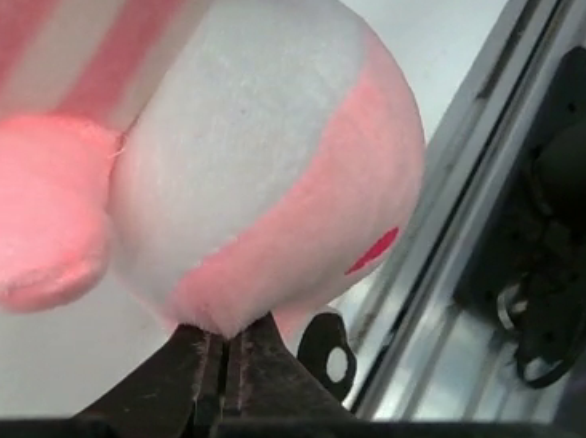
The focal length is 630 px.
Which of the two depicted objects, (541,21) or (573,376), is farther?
(541,21)

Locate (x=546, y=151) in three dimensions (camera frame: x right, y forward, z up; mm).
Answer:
(142, 359, 38)

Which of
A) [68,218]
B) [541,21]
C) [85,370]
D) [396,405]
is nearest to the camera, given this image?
[68,218]

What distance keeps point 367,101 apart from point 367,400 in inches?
8.65

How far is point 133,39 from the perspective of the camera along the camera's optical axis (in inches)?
4.35

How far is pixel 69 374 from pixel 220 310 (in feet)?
0.612

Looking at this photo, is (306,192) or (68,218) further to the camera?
(306,192)

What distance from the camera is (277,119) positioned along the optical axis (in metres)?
0.113

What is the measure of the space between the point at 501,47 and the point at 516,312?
0.177 meters

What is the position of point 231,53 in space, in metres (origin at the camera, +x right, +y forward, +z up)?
(-0.012, 0.116, 0.031)

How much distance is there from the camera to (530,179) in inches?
14.31

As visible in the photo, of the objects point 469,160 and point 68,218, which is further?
point 469,160

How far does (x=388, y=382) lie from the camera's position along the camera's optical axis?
0.314m

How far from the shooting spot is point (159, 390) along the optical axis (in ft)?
0.280

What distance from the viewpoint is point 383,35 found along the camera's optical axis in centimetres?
37.4

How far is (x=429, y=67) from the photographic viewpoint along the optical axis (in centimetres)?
37.9

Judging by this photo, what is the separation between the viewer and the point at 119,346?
27.7 cm

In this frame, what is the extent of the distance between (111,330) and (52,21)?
0.656 feet

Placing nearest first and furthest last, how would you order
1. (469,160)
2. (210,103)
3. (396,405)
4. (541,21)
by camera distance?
(210,103) < (396,405) < (469,160) < (541,21)

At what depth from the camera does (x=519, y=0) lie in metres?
0.424

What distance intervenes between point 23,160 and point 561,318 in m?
0.312

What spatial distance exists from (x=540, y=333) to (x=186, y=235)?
0.278 metres

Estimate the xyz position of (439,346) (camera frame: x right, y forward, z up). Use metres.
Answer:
(0.076, 0.329, -0.066)
